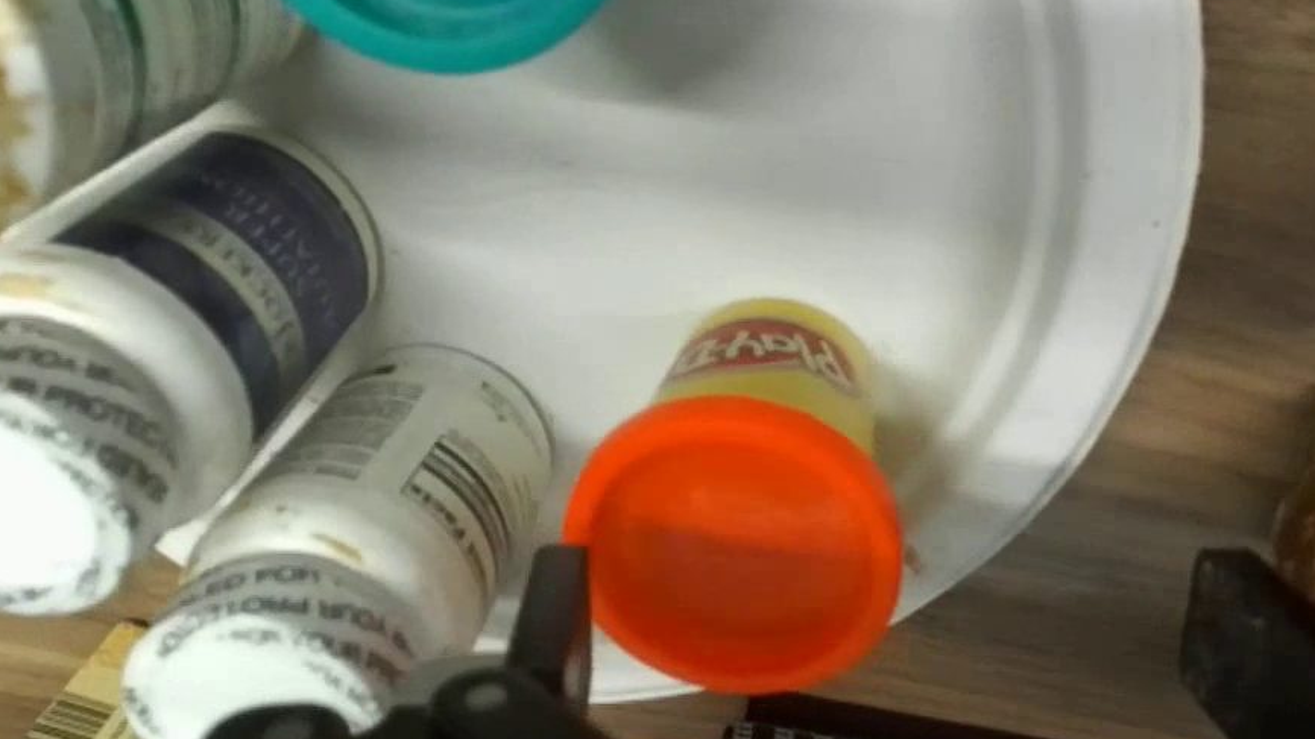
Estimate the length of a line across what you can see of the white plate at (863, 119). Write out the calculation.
Actual span: about 13.7 cm
Edges: (384, 248), (1180, 248)
Apparent span = 1180 - 384 = 796 px
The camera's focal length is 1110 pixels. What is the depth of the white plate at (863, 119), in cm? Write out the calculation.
Depth = focal length * actual span / apparent span = 1110 * 13.7 / 796 = 19.1 cm
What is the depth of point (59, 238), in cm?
15.2
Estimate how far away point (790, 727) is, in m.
0.241
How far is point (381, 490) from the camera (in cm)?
17.2
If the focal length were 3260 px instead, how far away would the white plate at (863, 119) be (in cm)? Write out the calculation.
Depth = focal length * actual span / apparent span = 3260 * 13.7 / 796 = 56.1 cm
